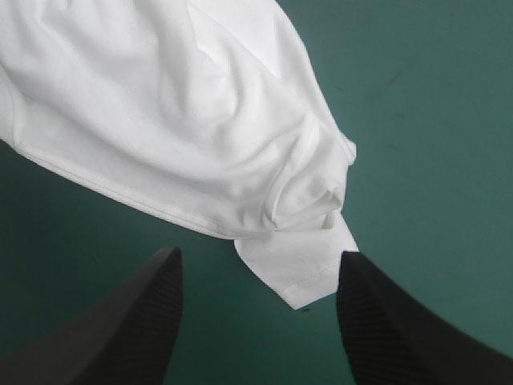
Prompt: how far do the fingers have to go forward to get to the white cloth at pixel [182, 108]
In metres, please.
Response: around 0.149 m

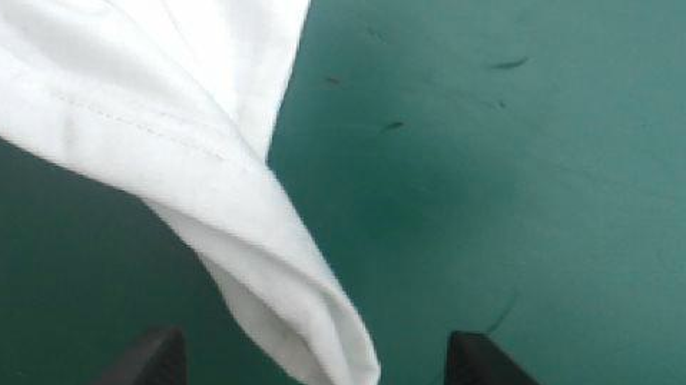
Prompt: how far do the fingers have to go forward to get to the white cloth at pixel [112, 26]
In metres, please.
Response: around 0.060 m

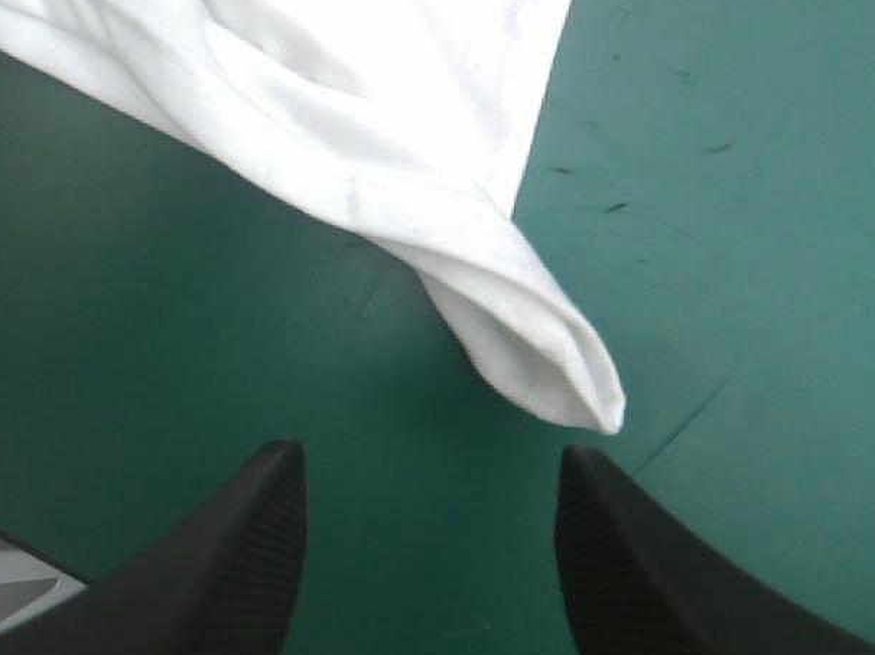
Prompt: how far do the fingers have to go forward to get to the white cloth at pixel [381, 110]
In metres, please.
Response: around 0.104 m

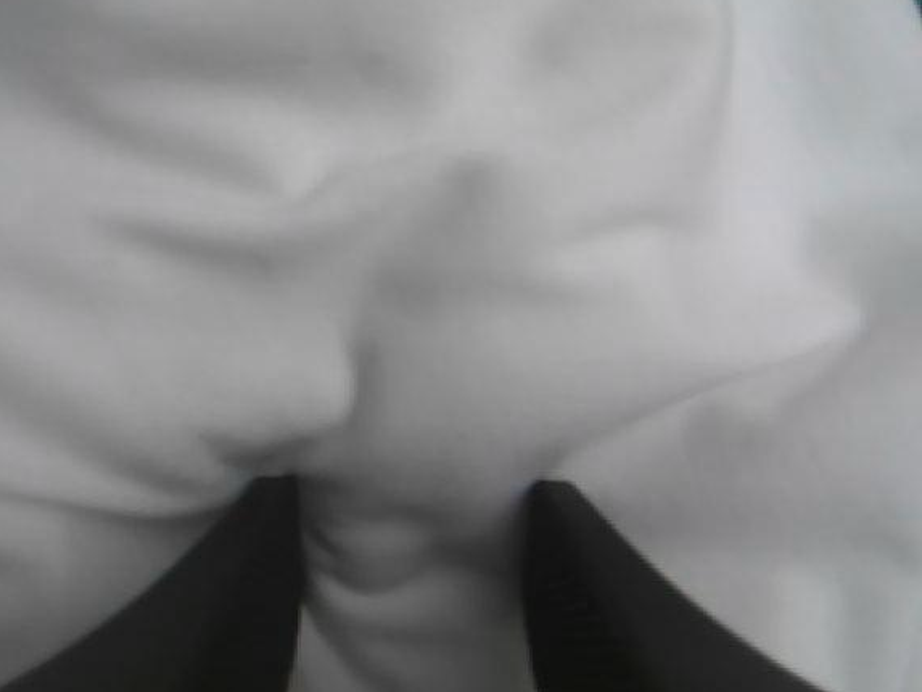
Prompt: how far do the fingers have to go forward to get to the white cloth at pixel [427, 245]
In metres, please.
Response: around 0.010 m

